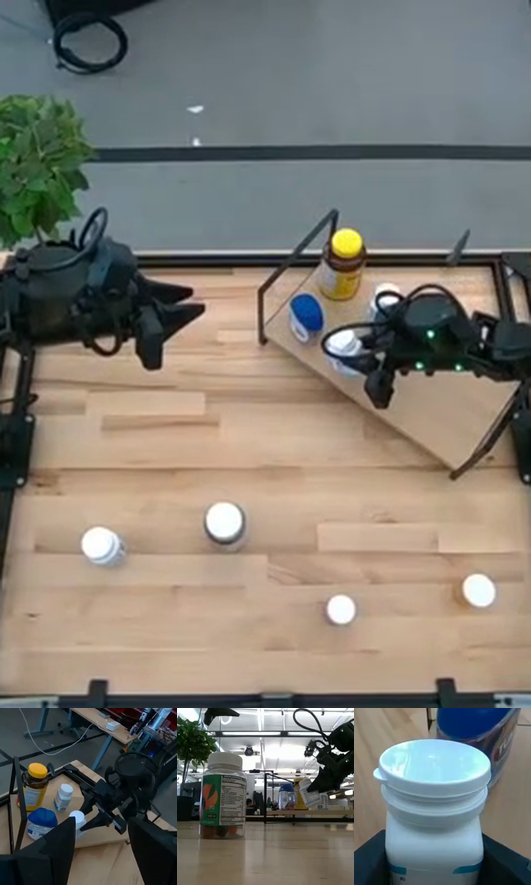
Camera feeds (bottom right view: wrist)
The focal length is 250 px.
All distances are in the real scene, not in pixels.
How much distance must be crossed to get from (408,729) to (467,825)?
246mm

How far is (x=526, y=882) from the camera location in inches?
2.61

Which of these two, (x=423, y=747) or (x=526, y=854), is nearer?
(x=423, y=747)

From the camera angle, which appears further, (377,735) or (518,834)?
(377,735)

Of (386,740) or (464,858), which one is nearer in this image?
(464,858)

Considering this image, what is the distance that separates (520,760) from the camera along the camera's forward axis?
20.9 cm

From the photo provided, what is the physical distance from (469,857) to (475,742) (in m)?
0.073

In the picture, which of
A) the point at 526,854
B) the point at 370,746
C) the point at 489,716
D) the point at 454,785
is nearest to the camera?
the point at 454,785

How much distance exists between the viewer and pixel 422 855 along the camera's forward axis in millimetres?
80

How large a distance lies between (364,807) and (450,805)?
0.183 meters

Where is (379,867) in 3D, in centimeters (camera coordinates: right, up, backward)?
(-1.9, -2.1, -7.3)

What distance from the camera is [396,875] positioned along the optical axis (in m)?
0.085

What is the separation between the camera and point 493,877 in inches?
3.25

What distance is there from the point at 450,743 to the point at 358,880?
0.061 meters

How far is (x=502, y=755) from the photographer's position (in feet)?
0.540

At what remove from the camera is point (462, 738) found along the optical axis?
135 mm

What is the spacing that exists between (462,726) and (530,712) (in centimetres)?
21.4

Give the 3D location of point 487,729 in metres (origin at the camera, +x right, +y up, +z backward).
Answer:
(0.023, 0.035, -0.133)

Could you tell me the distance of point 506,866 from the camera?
0.246ft

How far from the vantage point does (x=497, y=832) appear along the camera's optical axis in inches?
6.80

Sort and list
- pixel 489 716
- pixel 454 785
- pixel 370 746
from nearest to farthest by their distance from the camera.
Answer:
pixel 454 785 < pixel 489 716 < pixel 370 746

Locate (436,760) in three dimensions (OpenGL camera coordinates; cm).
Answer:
(-0.2, 1.2, -8.5)

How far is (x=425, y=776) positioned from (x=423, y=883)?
0.036m
